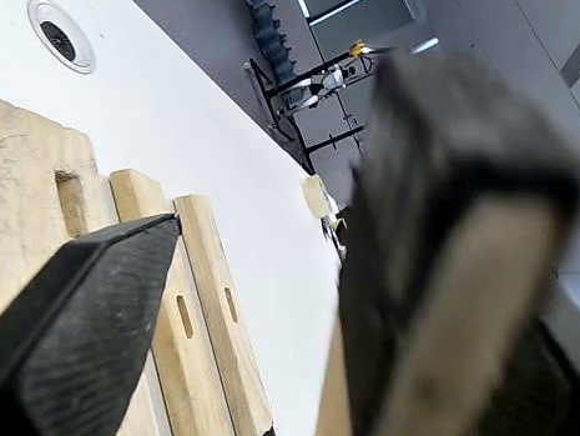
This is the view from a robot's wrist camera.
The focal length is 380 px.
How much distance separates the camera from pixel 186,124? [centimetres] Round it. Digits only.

44

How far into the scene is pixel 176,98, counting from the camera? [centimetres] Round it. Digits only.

44

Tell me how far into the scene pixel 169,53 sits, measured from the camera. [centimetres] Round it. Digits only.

47

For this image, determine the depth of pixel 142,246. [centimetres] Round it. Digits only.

8

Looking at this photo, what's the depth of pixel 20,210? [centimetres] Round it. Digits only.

18

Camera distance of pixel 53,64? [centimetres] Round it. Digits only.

27

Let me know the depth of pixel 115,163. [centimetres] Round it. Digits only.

30

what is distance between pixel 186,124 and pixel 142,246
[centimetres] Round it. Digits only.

39

